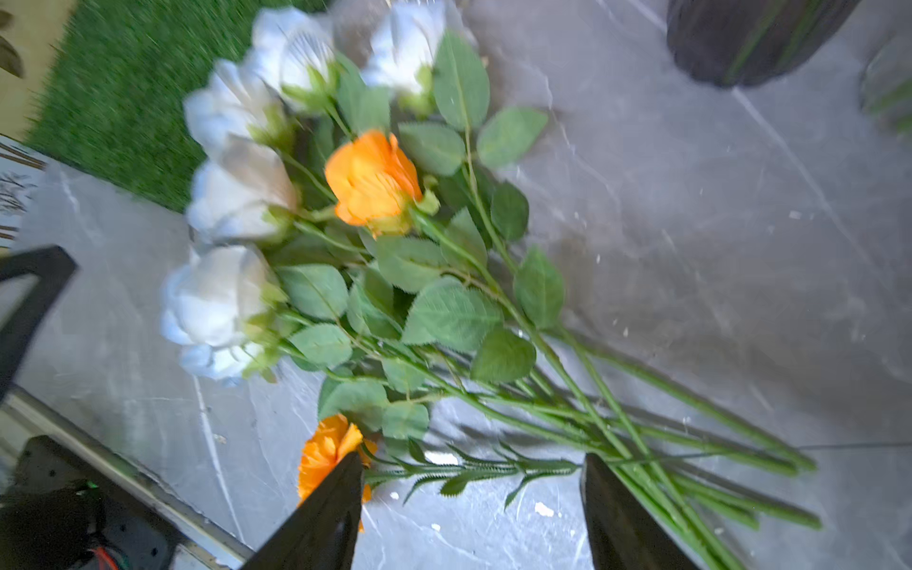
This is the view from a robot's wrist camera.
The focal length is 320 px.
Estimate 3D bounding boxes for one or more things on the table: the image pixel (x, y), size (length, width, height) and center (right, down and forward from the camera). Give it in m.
1. white rose: [208, 302]; [0.089, 0.053, 0.096]; [-0.142, 0.023, 0.236] m

